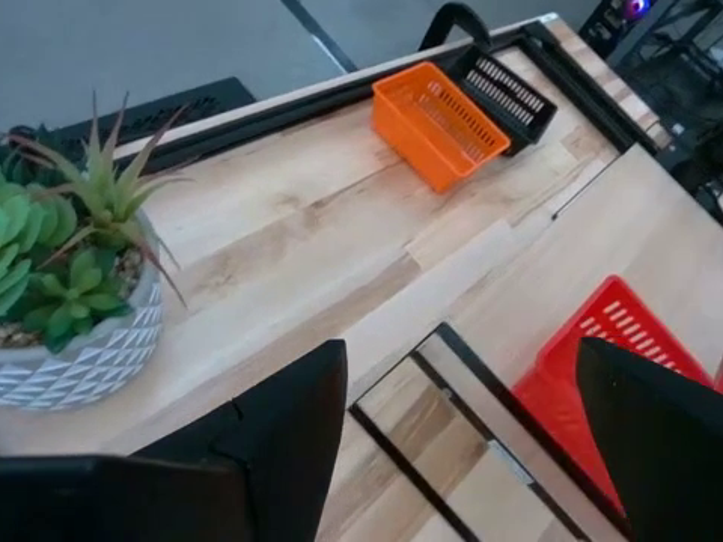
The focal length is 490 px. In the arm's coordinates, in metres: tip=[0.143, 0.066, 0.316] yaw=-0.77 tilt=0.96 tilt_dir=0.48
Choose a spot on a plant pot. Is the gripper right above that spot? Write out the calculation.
Plant pot: at (29, 378)
Going straight down, the gripper lands at: (255, 505)
Gap right in the picture ≈ -0.146 m
Gap up in the picture ≈ 0.052 m
Picture right, in the arm's axes = (cos(yaw), sin(yaw)) = (cos(-0.77), sin(-0.77)) = (0.718, -0.696)
Picture up, in the arm's axes = (-sin(yaw), cos(yaw)) = (0.696, 0.718)
Move = gap right × picture right + gap up × picture up = -0.146 × (0.718, -0.696) + 0.052 × (0.696, 0.718) = (-0.069, 0.139) m
New position = tip + move = (0.143, 0.066) + (-0.069, 0.139) = (0.074, 0.205) m
Distance to move = √((-0.069)² + 0.139²) = 0.155 m
Lined up (within 0.02 m)? 0.155 ≥ 0.02, so no
